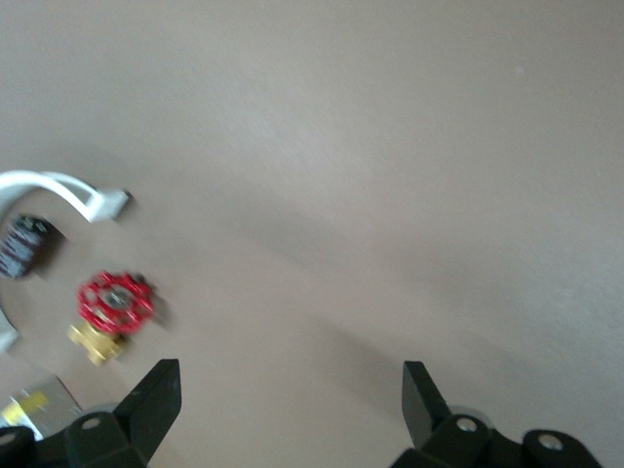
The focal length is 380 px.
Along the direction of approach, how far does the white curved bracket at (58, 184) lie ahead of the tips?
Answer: 126mm
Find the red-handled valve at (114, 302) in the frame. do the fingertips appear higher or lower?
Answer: Lower
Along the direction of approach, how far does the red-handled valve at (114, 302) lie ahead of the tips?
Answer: 109mm
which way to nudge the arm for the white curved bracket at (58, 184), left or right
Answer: Left
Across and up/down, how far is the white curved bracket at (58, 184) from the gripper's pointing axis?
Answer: Left by 182mm and up by 92mm
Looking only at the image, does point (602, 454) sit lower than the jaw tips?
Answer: Yes
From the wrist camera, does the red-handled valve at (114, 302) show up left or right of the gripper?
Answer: Left
